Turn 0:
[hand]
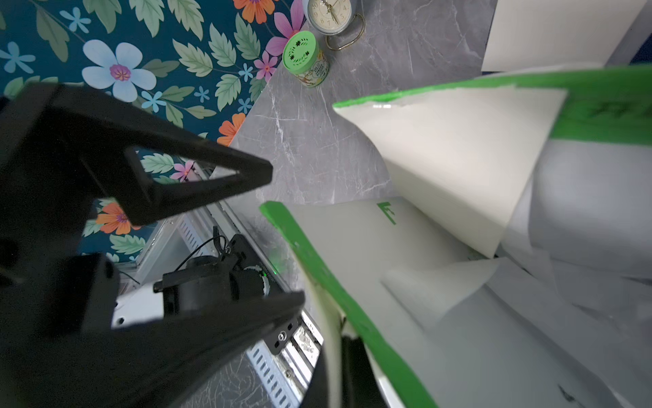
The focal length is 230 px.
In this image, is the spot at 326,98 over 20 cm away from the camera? Yep
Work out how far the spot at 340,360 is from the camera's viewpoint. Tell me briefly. Around 7.2 cm.
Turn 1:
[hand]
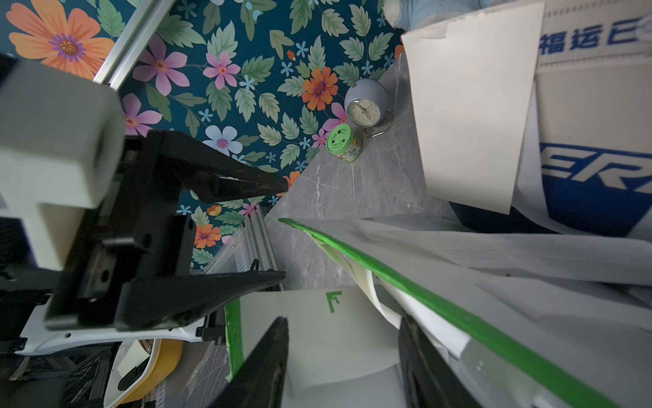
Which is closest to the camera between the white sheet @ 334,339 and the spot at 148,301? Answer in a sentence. The spot at 148,301 is nearer the lens.
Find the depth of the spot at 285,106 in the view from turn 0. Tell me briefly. 44.5 cm, roughly.
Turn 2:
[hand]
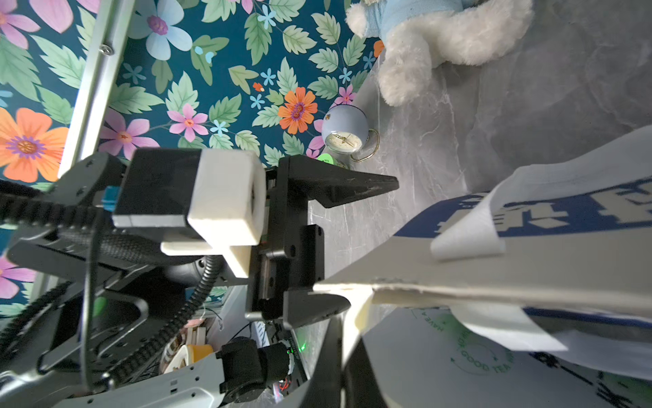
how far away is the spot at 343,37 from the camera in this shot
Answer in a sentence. It's roughly 49.2 cm from the lens.
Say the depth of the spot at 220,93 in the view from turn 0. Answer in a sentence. The spot at 220,93 in the view from turn 0 sits about 48.8 cm away.
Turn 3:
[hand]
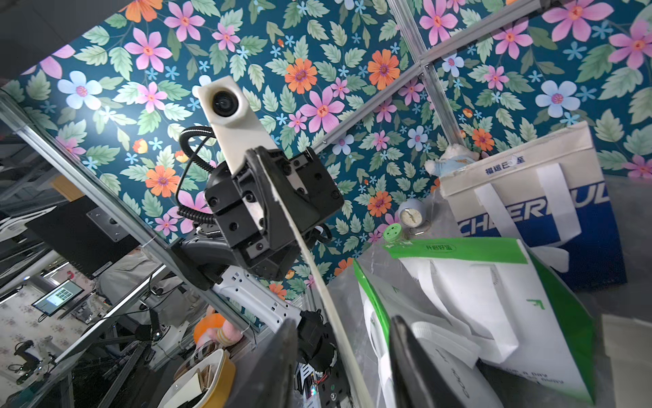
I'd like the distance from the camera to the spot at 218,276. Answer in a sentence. I'd say 45.4 cm.
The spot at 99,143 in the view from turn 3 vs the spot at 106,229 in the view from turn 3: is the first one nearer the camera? Yep
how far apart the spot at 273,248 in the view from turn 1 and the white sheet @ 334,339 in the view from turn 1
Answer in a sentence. They're about 42.1 cm apart.
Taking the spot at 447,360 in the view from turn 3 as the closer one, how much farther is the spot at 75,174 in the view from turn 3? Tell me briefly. Estimated 36.7 cm.
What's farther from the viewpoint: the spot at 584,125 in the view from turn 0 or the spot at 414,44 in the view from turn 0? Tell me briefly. the spot at 414,44 in the view from turn 0
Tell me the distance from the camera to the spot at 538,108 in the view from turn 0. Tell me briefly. Looks like 6.1 cm.
